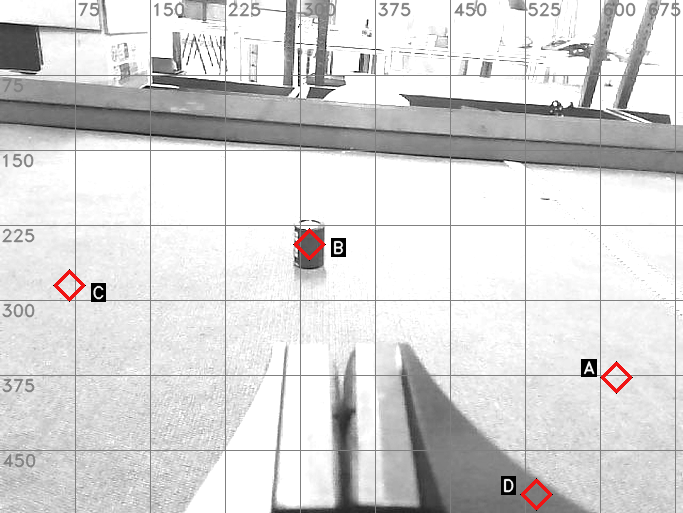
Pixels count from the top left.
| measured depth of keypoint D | 7.2 cm |
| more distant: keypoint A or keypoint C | keypoint C |
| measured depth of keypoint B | 48.9 cm |
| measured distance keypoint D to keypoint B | 42.2 cm |
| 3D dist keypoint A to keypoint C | 42.7 cm |
